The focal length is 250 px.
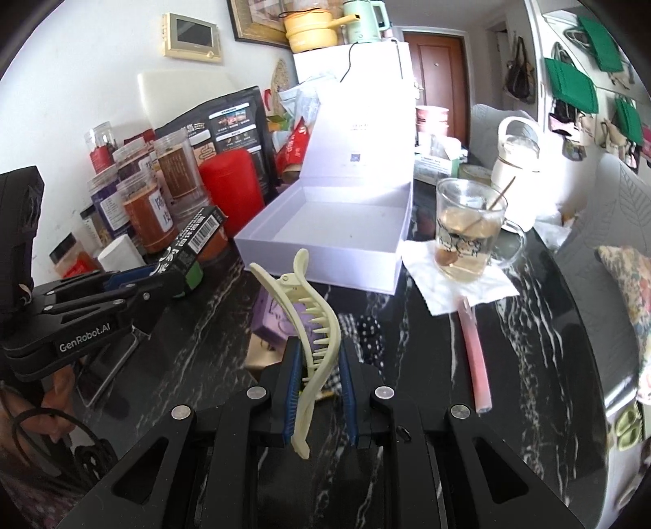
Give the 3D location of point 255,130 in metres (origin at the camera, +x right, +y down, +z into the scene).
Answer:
(-0.134, -0.305, 0.444)

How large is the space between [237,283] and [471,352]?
31.5cm

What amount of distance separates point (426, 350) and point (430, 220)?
0.853 feet

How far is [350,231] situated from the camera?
400 millimetres

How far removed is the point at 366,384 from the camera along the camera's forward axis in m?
0.083

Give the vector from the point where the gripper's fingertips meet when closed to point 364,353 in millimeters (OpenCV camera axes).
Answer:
(39, 31, 86)

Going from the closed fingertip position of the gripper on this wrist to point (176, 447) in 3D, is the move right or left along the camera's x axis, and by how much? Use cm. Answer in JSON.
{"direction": "left", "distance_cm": 3.9}

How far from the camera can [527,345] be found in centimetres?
19.7

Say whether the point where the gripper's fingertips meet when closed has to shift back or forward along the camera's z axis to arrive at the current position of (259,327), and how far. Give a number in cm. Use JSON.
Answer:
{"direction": "forward", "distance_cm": 5.0}

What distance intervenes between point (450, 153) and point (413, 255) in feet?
0.987

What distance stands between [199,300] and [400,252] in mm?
290

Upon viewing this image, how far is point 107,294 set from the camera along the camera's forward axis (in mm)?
110

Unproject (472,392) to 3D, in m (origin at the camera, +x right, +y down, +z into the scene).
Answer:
(0.141, 0.106, 0.182)

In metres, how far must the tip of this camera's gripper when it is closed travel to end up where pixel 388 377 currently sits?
0.120

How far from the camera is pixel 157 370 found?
254 millimetres

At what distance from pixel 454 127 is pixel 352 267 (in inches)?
159.01

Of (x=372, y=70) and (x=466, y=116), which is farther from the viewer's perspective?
(x=466, y=116)

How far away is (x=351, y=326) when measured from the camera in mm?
242

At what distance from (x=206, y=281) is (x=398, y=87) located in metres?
0.541

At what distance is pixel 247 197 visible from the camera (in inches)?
16.40

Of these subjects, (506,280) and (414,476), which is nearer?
(414,476)

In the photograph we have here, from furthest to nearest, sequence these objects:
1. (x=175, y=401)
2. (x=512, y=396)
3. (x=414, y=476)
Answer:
(x=175, y=401), (x=512, y=396), (x=414, y=476)

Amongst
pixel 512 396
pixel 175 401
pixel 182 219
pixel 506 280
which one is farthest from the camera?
pixel 182 219

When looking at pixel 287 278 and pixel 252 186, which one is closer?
pixel 287 278

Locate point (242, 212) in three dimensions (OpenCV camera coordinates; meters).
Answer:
(-0.138, -0.117, 0.423)

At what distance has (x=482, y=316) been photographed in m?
0.241

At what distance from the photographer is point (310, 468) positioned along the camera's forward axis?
16.3 centimetres
